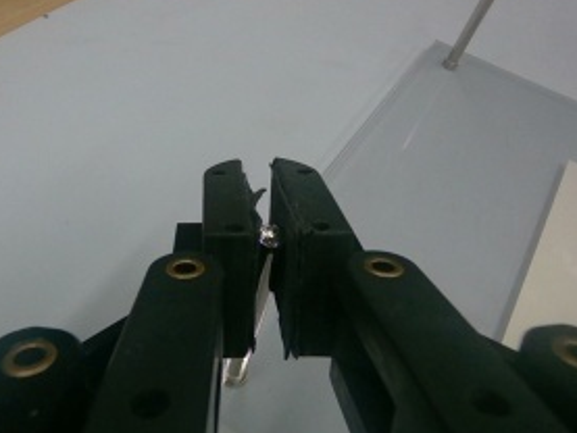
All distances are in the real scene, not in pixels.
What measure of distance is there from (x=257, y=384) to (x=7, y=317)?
0.078m

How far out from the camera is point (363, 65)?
0.258 m

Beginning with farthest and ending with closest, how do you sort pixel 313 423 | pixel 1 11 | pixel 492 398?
1. pixel 1 11
2. pixel 313 423
3. pixel 492 398

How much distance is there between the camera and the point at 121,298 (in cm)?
13.9

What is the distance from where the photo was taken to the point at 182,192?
0.565 feet

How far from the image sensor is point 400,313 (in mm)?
67

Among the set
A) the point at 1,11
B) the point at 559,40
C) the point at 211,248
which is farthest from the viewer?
the point at 559,40

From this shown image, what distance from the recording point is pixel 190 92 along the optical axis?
0.692ft

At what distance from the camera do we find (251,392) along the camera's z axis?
13.2cm

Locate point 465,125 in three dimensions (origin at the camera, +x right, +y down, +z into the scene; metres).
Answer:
(0.088, -0.046, 0.242)

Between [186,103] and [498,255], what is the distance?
147mm

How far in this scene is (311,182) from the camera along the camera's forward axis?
0.331ft

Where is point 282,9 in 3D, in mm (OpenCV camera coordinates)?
(-5, -127, 279)

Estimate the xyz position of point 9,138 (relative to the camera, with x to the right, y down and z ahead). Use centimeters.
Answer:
(-11.3, -3.2, 16.9)

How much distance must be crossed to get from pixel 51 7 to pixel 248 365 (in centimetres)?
24.9

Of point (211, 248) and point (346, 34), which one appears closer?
point (211, 248)

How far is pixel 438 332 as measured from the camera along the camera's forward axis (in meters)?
0.064

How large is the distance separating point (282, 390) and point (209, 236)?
0.073 meters

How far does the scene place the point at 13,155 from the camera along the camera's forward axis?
164 millimetres

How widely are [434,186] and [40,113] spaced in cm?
17.3

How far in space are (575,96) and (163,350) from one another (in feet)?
0.990

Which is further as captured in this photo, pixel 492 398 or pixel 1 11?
pixel 1 11

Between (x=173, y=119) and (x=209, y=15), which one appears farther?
(x=209, y=15)
